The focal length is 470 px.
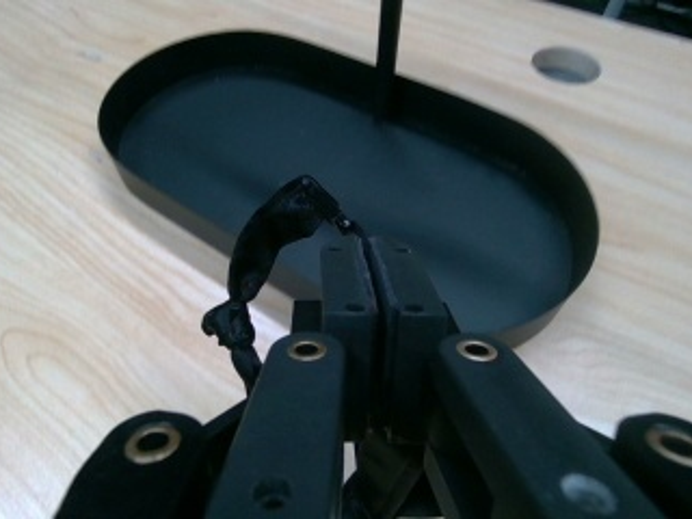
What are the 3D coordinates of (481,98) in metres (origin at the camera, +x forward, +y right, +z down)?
(0.333, 0.094, -0.113)

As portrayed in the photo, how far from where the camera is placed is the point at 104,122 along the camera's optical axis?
28.0 centimetres

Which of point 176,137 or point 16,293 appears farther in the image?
point 176,137

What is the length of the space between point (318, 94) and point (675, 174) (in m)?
0.231

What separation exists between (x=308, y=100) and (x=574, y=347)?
22.6cm

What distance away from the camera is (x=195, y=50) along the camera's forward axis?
32.8 centimetres

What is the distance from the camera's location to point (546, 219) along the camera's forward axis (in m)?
0.264

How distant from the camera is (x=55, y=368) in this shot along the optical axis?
211mm

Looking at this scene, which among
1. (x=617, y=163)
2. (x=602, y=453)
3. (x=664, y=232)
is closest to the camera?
(x=602, y=453)

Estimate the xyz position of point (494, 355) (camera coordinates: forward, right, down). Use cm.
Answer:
(7.3, 2.3, 1.5)

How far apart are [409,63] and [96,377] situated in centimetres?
29.9

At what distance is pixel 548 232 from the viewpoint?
258 mm

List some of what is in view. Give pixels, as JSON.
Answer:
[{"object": "thin black band", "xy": [273, 243]}]

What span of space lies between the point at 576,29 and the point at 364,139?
22.6 cm

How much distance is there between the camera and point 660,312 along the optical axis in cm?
23.4

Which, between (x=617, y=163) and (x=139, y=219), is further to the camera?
(x=617, y=163)

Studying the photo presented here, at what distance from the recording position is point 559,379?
21.3 cm

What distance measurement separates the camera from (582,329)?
227mm
